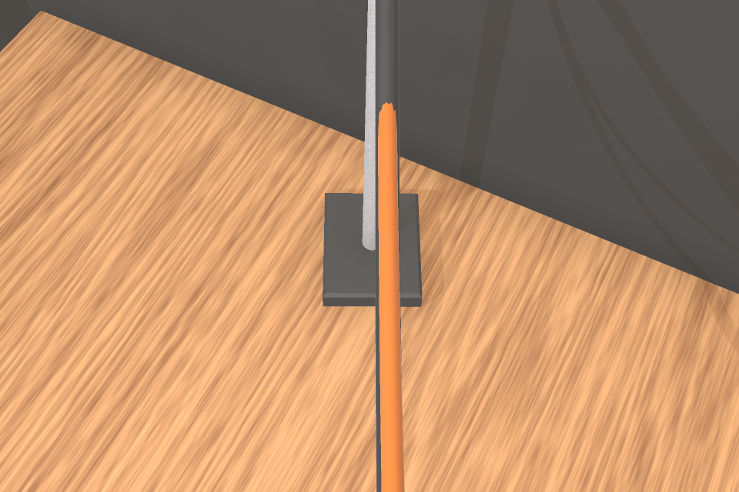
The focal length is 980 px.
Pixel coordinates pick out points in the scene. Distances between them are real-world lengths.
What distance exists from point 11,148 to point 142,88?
0.100 meters

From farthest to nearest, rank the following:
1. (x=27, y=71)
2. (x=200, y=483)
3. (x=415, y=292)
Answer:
(x=27, y=71) > (x=415, y=292) > (x=200, y=483)

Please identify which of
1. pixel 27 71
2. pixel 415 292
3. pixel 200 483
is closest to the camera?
pixel 200 483

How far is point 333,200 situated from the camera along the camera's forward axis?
63.9cm

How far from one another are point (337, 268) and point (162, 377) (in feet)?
0.408

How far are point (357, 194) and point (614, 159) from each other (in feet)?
0.542

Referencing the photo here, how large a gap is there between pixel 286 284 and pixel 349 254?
0.045 meters

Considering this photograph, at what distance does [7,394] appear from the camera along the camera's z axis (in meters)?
0.577

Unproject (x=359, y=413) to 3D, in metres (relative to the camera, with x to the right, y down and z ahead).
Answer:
(-0.006, 0.098, 0.575)

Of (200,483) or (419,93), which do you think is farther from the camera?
(419,93)

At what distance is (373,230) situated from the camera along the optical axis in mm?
600

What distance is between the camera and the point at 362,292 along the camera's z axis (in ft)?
1.975

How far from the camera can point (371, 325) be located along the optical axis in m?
0.607

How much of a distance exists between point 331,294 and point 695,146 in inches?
8.98

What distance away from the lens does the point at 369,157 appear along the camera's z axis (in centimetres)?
54.1

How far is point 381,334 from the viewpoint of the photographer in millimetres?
333

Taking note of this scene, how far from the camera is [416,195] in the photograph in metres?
0.643

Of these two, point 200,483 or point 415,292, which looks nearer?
point 200,483

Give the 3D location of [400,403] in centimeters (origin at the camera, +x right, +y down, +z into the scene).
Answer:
(1.0, 5.1, 32.0)

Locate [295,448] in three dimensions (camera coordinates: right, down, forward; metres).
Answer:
(-0.042, 0.116, 0.563)

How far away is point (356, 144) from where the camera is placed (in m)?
0.684

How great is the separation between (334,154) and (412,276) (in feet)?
0.391

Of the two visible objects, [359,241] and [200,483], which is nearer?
[200,483]
